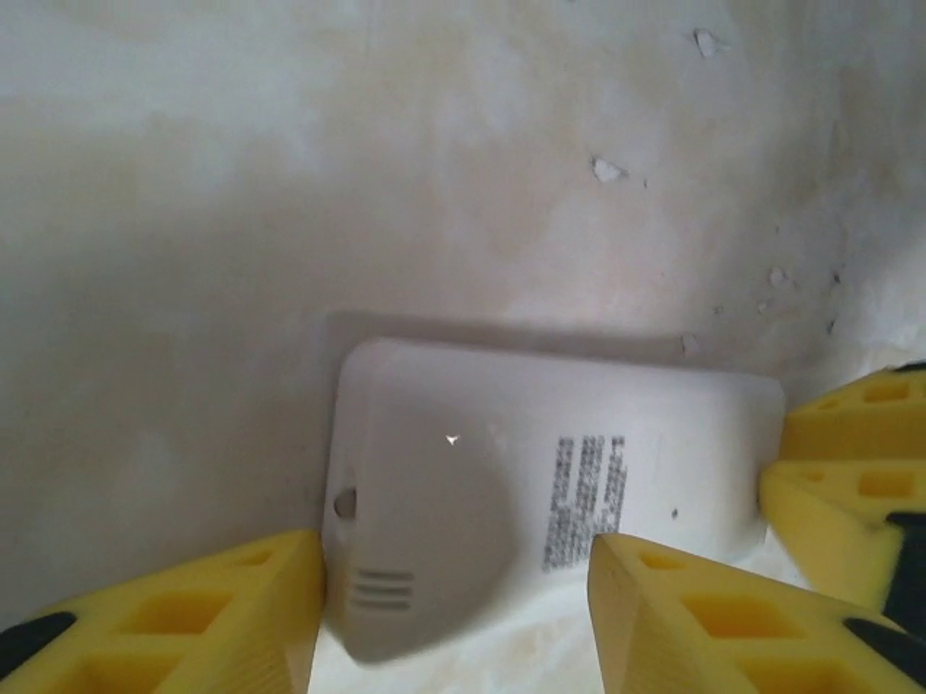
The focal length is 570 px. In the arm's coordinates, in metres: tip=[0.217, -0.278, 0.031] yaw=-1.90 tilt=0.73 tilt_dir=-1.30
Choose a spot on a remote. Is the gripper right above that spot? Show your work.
Remote: pixel (491, 479)
Spot straight below the gripper: (458, 559)
Offset right in the image ≈ 0.005 m
Offset up in the image ≈ 0.012 m
Image right, in the arm's axes = (cos(yaw), sin(yaw)) = (cos(-1.90), sin(-1.90)) = (-0.323, -0.946)
Image up, in the arm's axes = (-sin(yaw), cos(yaw)) = (0.946, -0.323)
Move = offset right × image right + offset up × image up = 0.005 × (-0.323, -0.946) + 0.012 × (0.946, -0.323) = (0.010, -0.009) m
Goal = tip + move = (0.217, -0.278) + (0.010, -0.009) = (0.227, -0.287) m
Distance to move = √(0.010² + (-0.009)²) = 0.013 m
Lined up (within 0.02 m)? 0.013 < 0.02, so yes
